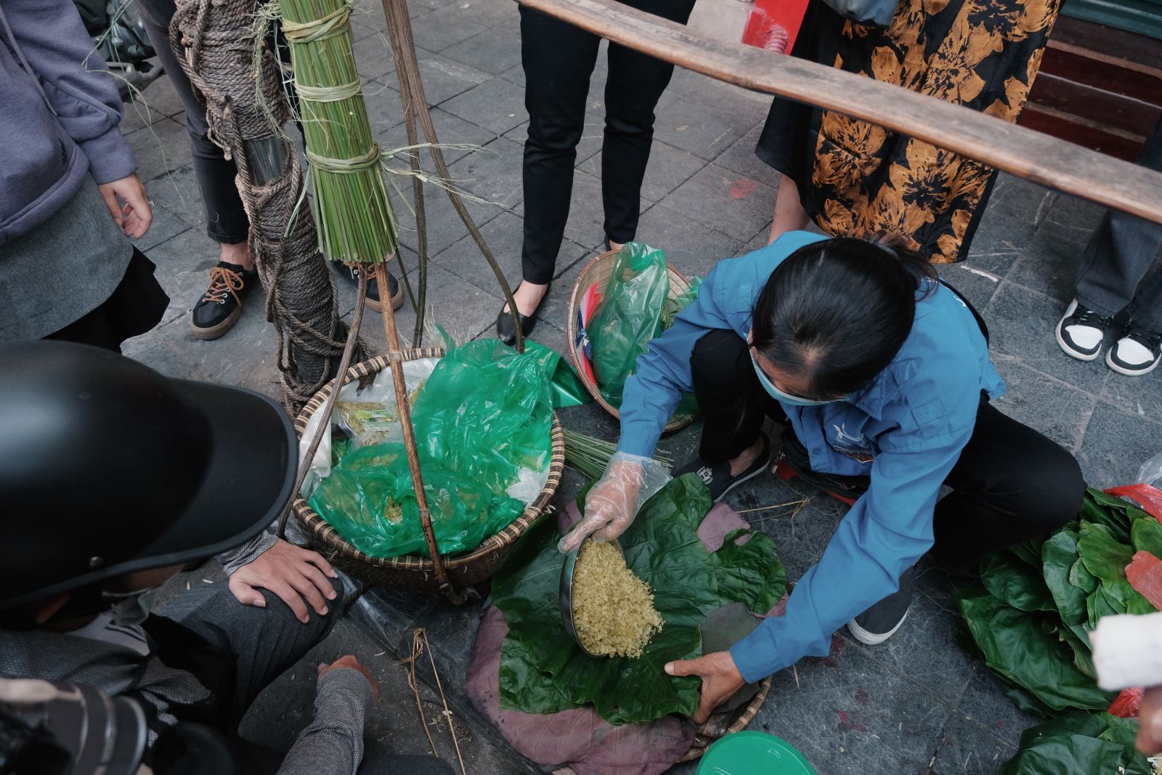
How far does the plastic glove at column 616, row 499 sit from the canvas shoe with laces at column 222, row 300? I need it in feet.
approximately 4 feet

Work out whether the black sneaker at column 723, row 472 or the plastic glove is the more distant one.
the black sneaker

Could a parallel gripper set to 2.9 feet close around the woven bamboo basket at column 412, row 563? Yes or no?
yes

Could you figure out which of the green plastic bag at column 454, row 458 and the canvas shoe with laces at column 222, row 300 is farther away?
the canvas shoe with laces

